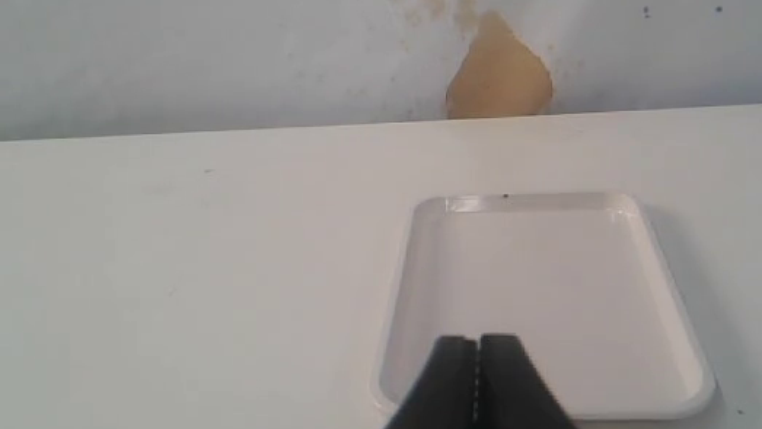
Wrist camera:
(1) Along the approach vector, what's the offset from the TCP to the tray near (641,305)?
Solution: 286 mm
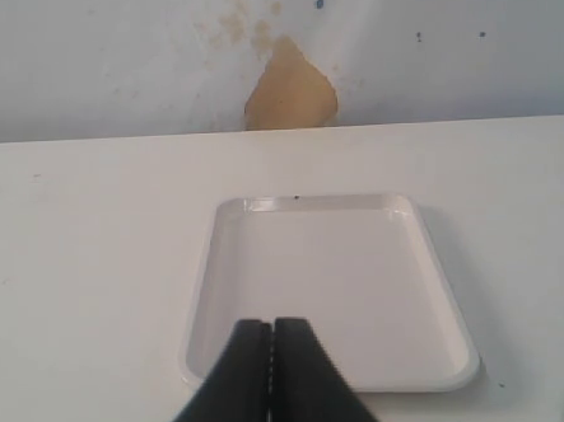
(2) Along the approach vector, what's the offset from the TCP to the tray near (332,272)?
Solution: 315 mm
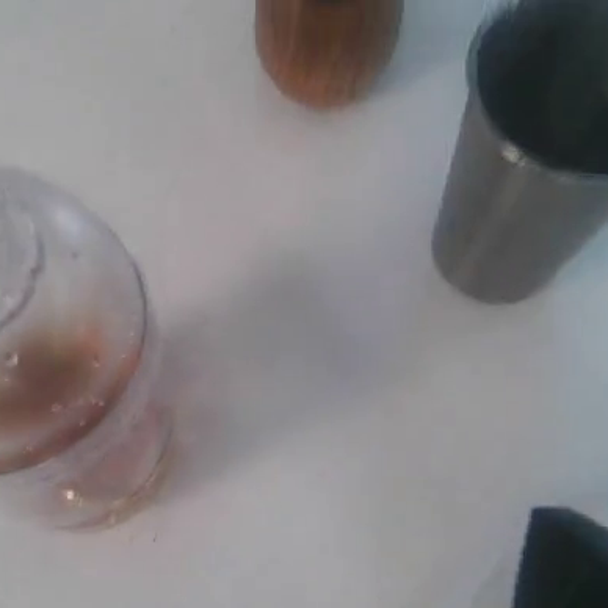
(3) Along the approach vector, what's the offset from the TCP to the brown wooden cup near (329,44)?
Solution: 303 mm
